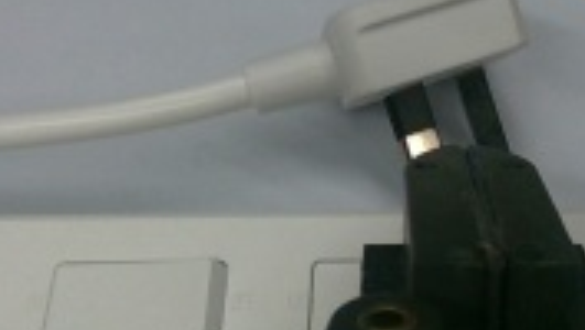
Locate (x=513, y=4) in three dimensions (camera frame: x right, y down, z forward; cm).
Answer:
(4.0, -2.9, 12.7)

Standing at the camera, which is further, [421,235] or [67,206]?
[67,206]

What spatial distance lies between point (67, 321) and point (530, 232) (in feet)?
0.264

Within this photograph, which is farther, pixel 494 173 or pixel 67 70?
pixel 67 70

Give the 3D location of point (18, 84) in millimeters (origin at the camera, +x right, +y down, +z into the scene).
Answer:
(-64, -19, 182)

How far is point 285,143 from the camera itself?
6.36 inches

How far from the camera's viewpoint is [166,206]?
16.1 cm

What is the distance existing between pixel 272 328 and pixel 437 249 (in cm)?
4.7

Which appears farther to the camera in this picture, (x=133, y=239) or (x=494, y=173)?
(x=133, y=239)

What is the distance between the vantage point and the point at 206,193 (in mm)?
160

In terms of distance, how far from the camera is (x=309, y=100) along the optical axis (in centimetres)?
14.1

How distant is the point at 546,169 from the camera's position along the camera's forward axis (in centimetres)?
14.6

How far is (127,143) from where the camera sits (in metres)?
0.169

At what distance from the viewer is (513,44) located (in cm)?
12.6

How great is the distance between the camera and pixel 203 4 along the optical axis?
0.599 ft

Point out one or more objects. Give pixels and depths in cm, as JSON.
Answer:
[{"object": "single white plug", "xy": [431, 34], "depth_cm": 12.6}]

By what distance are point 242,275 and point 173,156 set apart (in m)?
0.051

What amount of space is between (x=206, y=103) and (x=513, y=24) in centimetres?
6.0
